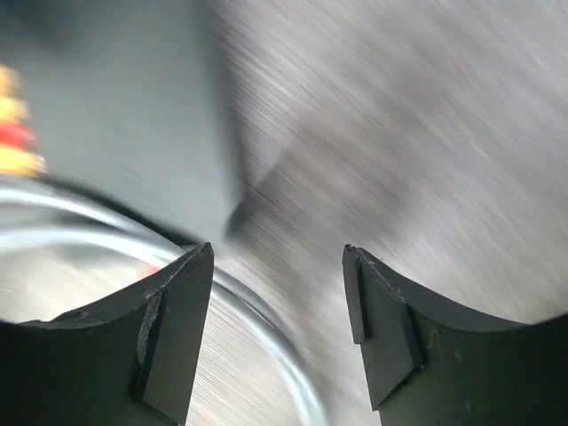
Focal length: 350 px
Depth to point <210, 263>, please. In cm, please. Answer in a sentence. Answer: Point <210, 263> sits about 14.6 centimeters away.
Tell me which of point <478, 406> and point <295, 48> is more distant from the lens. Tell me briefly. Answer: Point <295, 48>, I'd say.
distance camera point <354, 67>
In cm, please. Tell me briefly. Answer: 16.4 centimeters.
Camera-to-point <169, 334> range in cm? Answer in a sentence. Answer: I'd say 9.6 centimeters.
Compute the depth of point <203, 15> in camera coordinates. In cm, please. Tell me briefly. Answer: Roughly 16.9 centimeters from the viewpoint.
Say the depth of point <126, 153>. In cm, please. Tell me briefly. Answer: Somewhere near 17.4 centimeters.
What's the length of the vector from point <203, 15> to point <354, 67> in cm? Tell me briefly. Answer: Approximately 7.8 centimeters.
